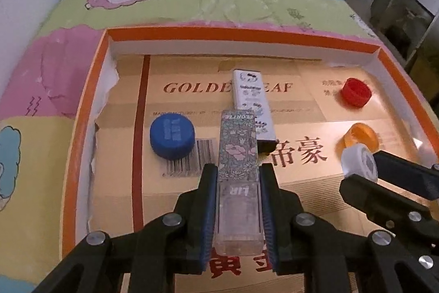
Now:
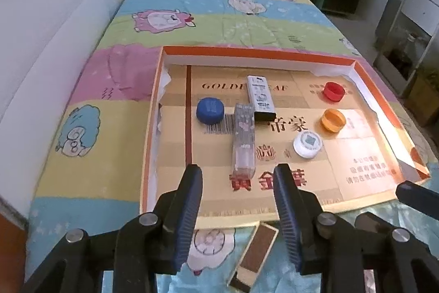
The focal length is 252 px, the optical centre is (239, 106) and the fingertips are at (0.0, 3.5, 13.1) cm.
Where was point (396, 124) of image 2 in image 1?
[437, 142]
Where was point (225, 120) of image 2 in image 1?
[197, 151]
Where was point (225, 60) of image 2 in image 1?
[200, 45]
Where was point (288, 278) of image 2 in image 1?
out of view
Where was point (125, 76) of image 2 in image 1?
[59, 76]
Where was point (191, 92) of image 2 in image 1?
[146, 101]
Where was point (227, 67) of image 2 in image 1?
[203, 56]
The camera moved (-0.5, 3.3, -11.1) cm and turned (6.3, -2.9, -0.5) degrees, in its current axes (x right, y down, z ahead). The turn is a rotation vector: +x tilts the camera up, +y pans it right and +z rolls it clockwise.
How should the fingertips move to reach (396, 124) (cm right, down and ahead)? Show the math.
Match in image 1: (437, 142)
Lens distortion: too large to triangulate
Depth by eye ≈ 28.3 cm
Right of the camera ≈ 20.5 cm
Down from the camera ≈ 2.4 cm
Offset = (right, down, depth) - fingertips = (20.5, 2.4, 28.3) - (0.0, 3.5, 13.1) = (20.5, -1.1, 15.2) cm
Between the fingers? no
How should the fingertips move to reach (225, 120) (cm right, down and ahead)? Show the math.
Match in image 1: (197, 151)
Lens distortion: small
With the camera's turn undone = (197, 151) rotated by (-6.3, 2.9, 0.5) degrees = (209, 180)
Parallax in y = 180 - 120 = 60 px
Pixels from centre = 180 - 106 = 74 px
Depth = (focal length * move down - pixels from centre * move ahead) / parallax = (252 * 3.3 - 74 * (-11.1)) / 60 = (831.6 - (-821.4)) / 60 = 1653 / 60 = 27.6 cm
Right of the camera = (x - centre x) * depth / focal length = (225 - 239) * 27.6 / 252 = -1.5 cm
Down from the camera = (y - centre y) * depth / focal length = (120 - 106) * 27.6 / 252 = 1.5 cm
Offset = (right, down, depth) - fingertips = (-1.5, 1.5, 27.6) - (0.0, 3.5, 13.1) = (-1.5, -2.0, 14.5) cm
Between the fingers? no
